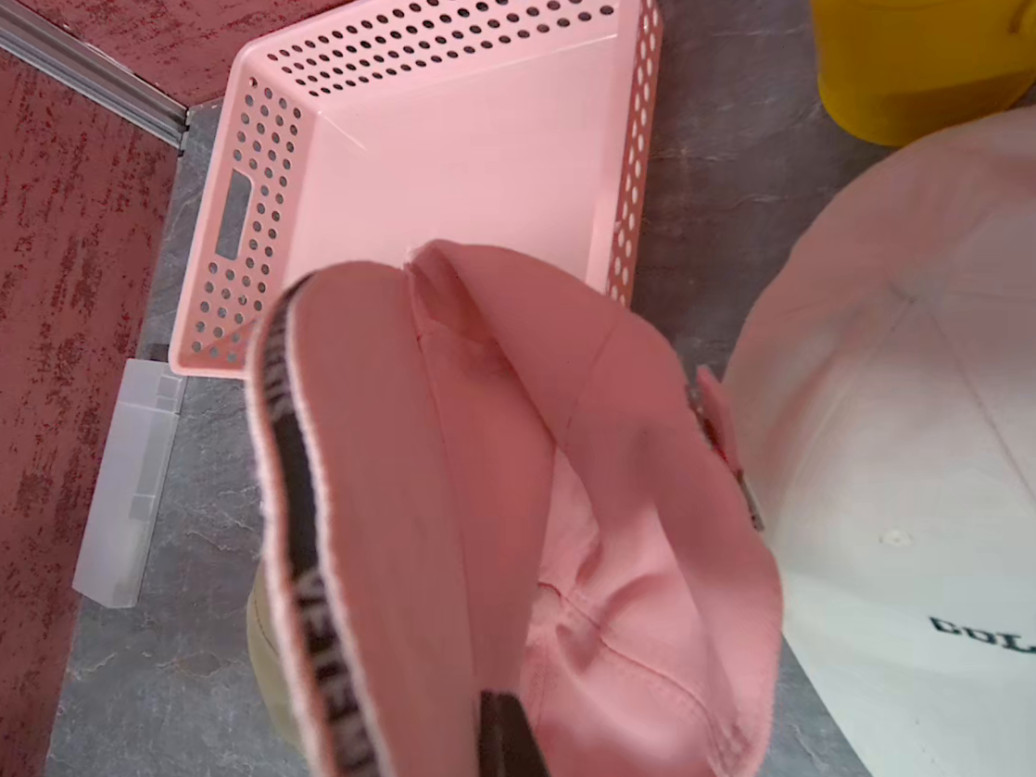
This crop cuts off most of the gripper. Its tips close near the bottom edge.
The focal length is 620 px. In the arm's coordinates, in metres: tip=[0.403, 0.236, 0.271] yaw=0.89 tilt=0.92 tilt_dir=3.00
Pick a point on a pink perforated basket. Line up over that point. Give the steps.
Pink perforated basket: at (447, 110)
Going straight down, the gripper lands at: (763, 630)
Offset right in the image ~ -0.172 m
Offset up in the image ~ 0.336 m
Image right, in the arm's axes = (cos(yaw), sin(yaw)) = (cos(0.89), sin(0.89)) = (0.629, 0.777)
Image up, in the arm's axes = (-sin(yaw), cos(yaw)) = (-0.777, 0.629)
Move = offset right * image right + offset up * image up = -0.172 * (0.629, 0.777) + 0.336 * (-0.777, 0.629) = (-0.369, 0.078) m
Goal = tip + move = (0.403, 0.236) + (-0.369, 0.078) = (0.034, 0.314) m
Distance to move = sqrt((-0.369)**2 + 0.078**2) = 0.377 m
Lined up to begin with (within 0.02 m)? 0.377 >= 0.02, so no
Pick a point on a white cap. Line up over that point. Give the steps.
White cap: at (1021, 373)
Going straight down, the gripper lands at: (763, 630)
Offset right in the image ~ 0.095 m
Offset up in the image ~ 0.073 m
Image right, in the arm's axes = (cos(yaw), sin(yaw)) = (cos(0.89), sin(0.89)) = (0.629, 0.777)
Image up, in the arm's axes = (-sin(yaw), cos(yaw)) = (-0.777, 0.629)
Move = offset right * image right + offset up * image up = 0.095 * (0.629, 0.777) + 0.073 * (-0.777, 0.629) = (0.003, 0.120) m
Goal = tip + move = (0.403, 0.236) + (0.003, 0.120) = (0.406, 0.356) m
Distance to move = sqrt(0.003**2 + 0.120**2) = 0.120 m
Lined up to begin with (within 0.02 m)? 0.120 >= 0.02, so no
